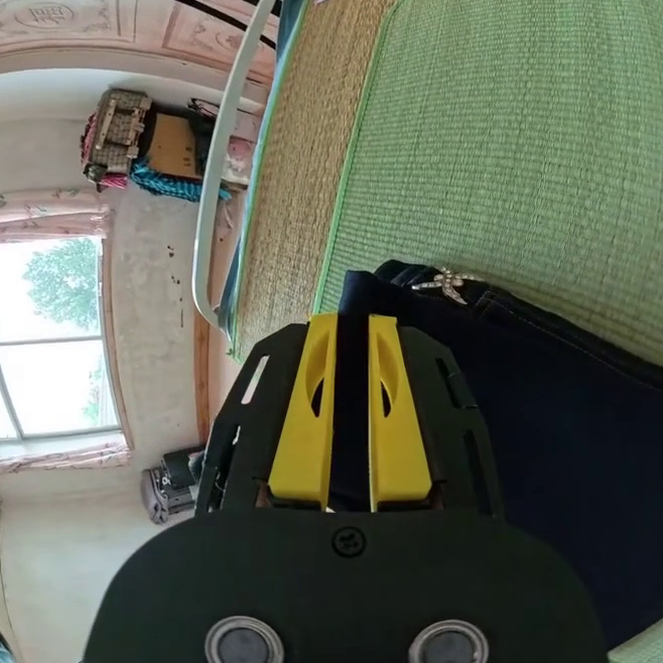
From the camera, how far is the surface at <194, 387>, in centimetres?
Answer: 308.2 cm
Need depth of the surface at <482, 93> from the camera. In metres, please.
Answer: 0.178 m
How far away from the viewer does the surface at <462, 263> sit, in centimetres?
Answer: 22.3 cm
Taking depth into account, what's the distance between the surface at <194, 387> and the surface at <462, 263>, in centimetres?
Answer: 341.3 cm
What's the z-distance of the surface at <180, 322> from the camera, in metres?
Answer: 2.719 m
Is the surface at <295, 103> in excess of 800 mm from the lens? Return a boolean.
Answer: False
